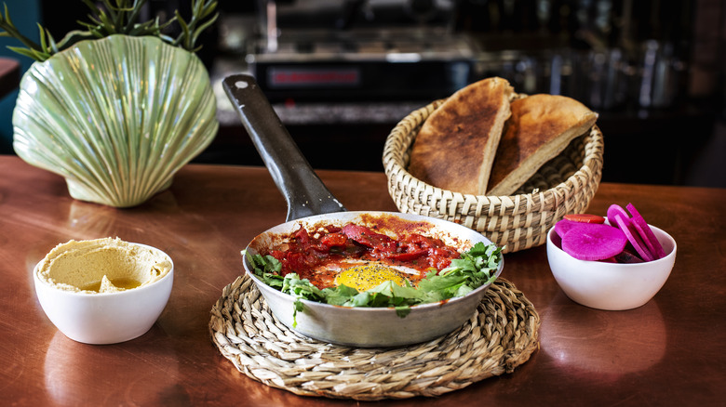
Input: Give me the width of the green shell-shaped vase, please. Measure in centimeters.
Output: About 20.4 cm, judging by the image.
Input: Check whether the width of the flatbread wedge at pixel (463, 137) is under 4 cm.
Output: no
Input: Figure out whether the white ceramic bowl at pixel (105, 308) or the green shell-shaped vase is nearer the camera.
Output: the white ceramic bowl
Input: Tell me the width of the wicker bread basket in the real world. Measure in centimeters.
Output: I'd say 18.2 cm.
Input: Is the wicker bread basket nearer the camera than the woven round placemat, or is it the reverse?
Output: The woven round placemat sits closer.
